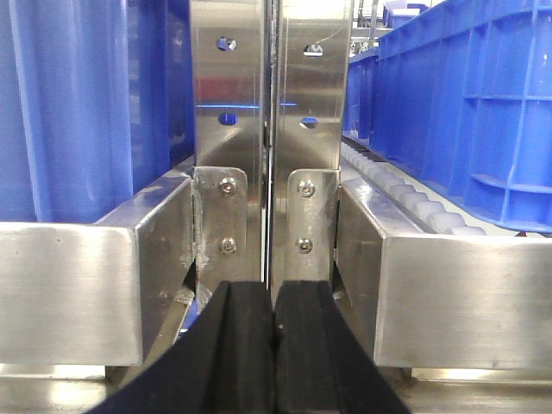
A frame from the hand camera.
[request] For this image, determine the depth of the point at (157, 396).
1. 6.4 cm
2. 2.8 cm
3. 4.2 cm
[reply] 1.
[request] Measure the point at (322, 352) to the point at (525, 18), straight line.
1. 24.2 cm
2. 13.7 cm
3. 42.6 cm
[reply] 1.
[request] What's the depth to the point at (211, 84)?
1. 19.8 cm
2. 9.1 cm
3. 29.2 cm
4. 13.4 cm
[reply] 3.
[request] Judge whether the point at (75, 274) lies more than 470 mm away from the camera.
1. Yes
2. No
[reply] 2.
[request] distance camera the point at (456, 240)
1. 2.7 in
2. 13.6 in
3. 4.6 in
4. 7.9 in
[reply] 4.
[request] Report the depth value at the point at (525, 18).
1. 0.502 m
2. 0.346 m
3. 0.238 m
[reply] 3.
